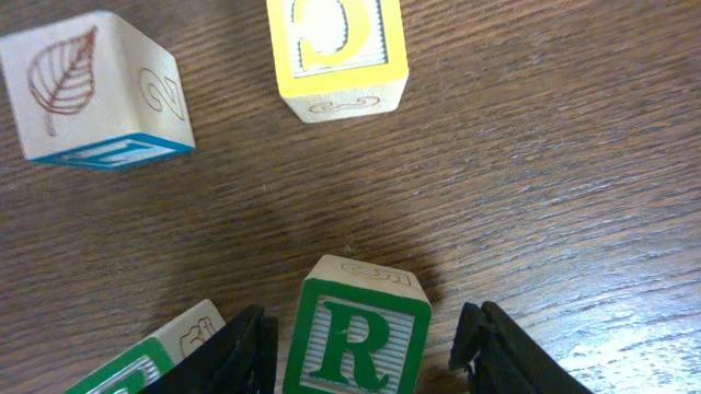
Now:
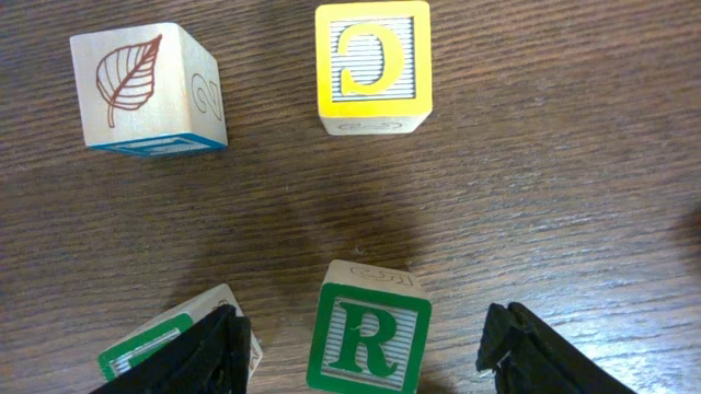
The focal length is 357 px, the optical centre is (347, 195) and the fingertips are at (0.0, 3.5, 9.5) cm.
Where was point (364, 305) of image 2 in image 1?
[353, 306]
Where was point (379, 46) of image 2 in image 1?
[340, 8]
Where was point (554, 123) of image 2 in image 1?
[555, 81]
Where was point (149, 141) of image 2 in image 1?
[99, 148]
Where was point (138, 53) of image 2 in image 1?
[72, 49]
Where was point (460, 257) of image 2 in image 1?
[465, 244]
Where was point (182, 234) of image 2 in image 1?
[156, 250]
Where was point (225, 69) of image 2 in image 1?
[184, 65]
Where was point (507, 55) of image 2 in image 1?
[493, 11]
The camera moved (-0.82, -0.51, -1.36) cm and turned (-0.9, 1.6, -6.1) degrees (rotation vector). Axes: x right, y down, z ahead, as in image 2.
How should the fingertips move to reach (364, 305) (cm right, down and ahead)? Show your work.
In image 1: (353, 306)
Lens distortion: small
Without the rotation = (353, 306) rotated by (0.9, -1.6, 6.1) degrees = (332, 299)
Parallax in x = 332 - 364 = -32 px
Pixels from centre = 332 - 347 = -15 px
Depth = (focal length * move right - pixels from centre * move ahead) / parallax = (357 * (-0.82) - (-15) * (-1.36)) / (-32) = (-292.74 - 20.4) / (-32) = -313.14 / (-32) = 9.8 cm
Right of the camera = (x - centre x) * depth / focal length = (364 - 347) * 9.8 / 357 = 0.5 cm
Down from the camera = (y - centre y) * depth / focal length = (305 - 195) * 9.8 / 357 = 3.0 cm
From the fingertips = (right, down, depth) - fingertips = (0.5, 3.0, 9.8) - (0.0, 3.5, 9.5) = (0.5, -0.5, 0.3) cm
Between the fingers? yes
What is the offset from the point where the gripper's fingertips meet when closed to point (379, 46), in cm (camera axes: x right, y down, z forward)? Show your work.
In image 1: (340, 8)
Lens distortion: small
Without the rotation = (340, 8) rotated by (0.9, -1.6, 6.1) degrees = (350, 1)
Parallax in y = 1 - 46 = -45 px
Pixels from centre = 1 - 195 = -194 px
Depth = (focal length * move down - pixels from centre * move ahead) / parallax = (357 * (-0.51) - (-194) * (-1.36)) / (-45) = (-182.07 - 263.84) / (-45) = -445.91 / (-45) = 9.9 cm
Right of the camera = (x - centre x) * depth / focal length = (379 - 347) * 9.9 / 357 = 0.9 cm
Down from the camera = (y - centre y) * depth / focal length = (46 - 195) * 9.9 / 357 = -4.1 cm
From the fingertips = (right, down, depth) - fingertips = (0.9, -4.1, 9.9) - (0.0, 3.5, 9.5) = (0.9, -7.6, 0.4) cm
Between the fingers? no
